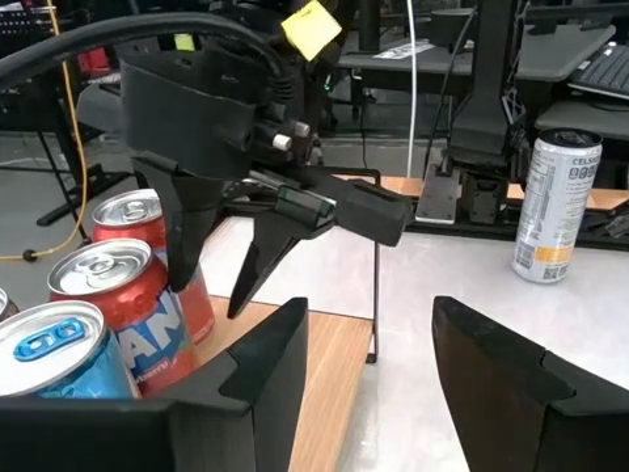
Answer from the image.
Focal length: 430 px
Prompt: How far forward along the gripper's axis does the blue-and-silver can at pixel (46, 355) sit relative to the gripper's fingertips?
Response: 3.7 centimeters

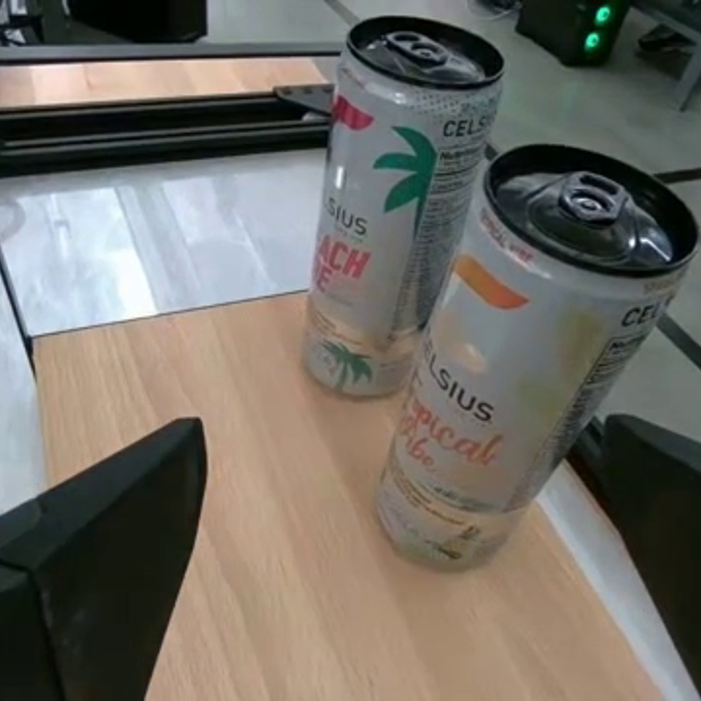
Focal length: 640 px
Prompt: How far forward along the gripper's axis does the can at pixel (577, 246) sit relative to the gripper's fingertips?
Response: 5.5 centimeters

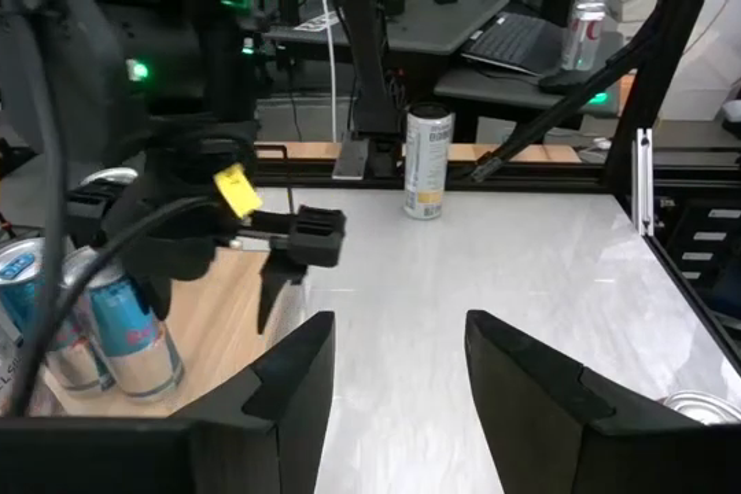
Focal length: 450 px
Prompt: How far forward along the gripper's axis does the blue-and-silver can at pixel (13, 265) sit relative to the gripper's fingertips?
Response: 18.3 centimeters

